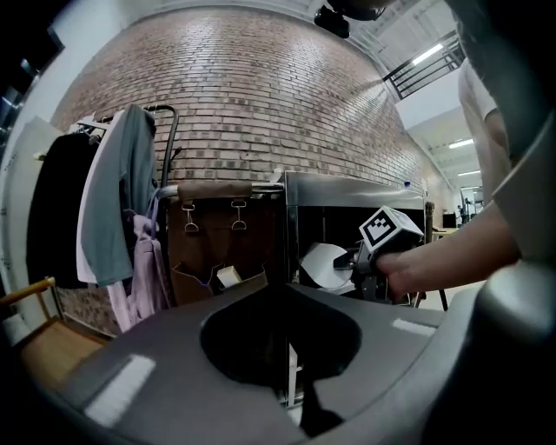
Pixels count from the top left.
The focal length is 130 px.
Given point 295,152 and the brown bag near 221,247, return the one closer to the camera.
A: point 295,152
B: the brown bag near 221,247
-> B
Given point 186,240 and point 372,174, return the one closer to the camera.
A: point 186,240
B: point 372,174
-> A
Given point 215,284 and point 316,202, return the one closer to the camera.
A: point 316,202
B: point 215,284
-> B
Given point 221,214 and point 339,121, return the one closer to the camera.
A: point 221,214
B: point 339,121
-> A
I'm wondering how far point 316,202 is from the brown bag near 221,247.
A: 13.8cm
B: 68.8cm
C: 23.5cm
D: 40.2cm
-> C
